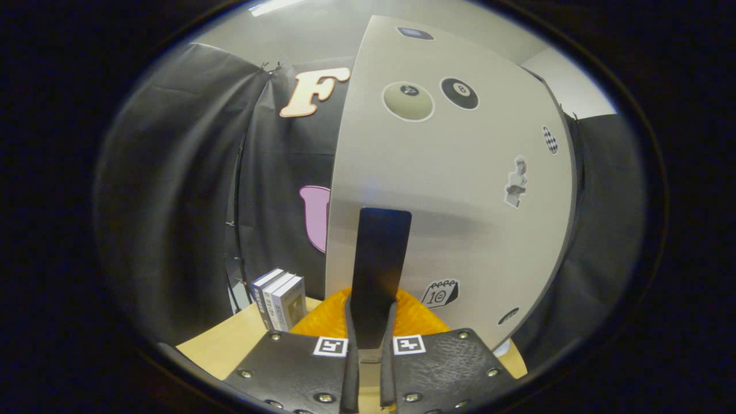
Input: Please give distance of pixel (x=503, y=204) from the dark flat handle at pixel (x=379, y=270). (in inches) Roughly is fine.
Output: 5 inches
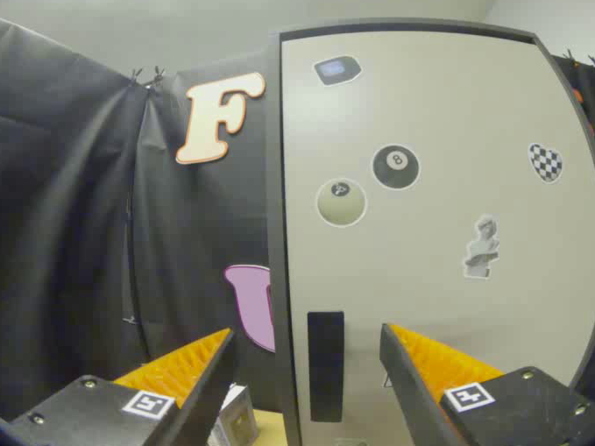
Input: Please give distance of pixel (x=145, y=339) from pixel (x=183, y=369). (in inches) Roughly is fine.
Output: 33 inches
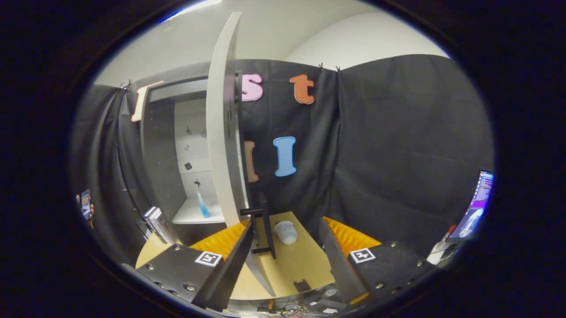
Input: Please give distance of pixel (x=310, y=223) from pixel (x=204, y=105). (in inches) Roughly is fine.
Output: 50 inches
